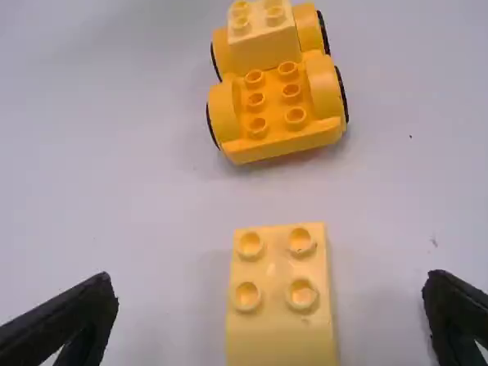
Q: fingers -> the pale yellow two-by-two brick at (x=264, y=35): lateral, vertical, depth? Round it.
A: left by 0 centimetres; up by 7 centimetres; forward by 8 centimetres
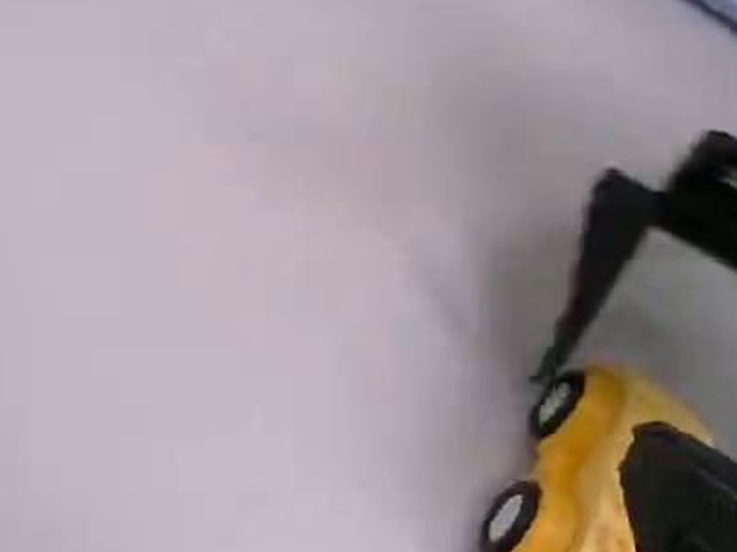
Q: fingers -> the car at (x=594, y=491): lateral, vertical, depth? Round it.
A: right by 10 centimetres; down by 10 centimetres; forward by 9 centimetres
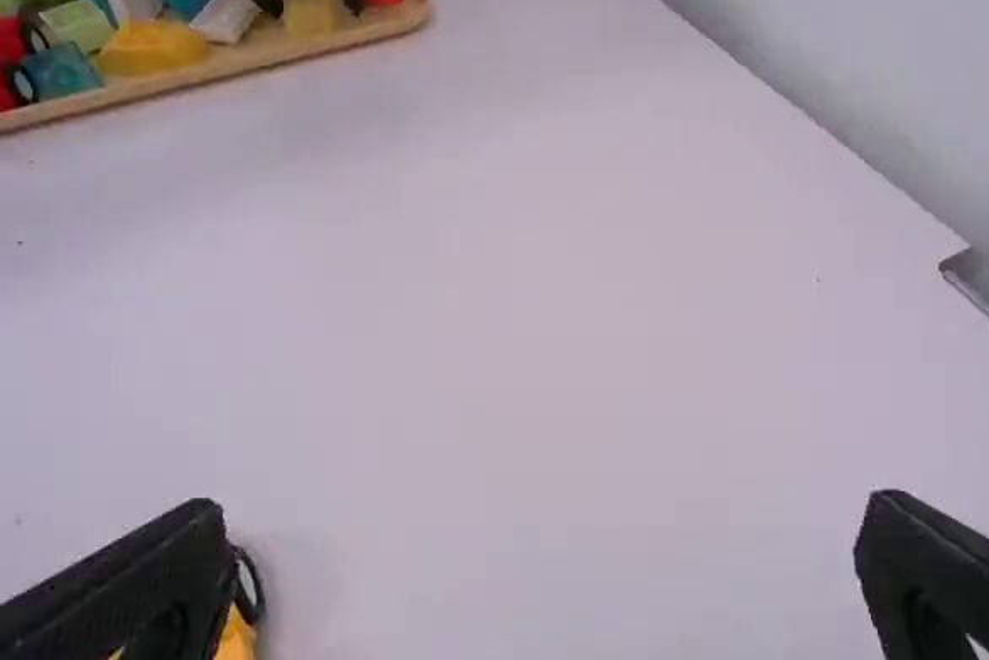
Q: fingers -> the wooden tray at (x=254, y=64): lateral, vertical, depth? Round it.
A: left by 19 centimetres; up by 2 centimetres; forward by 39 centimetres
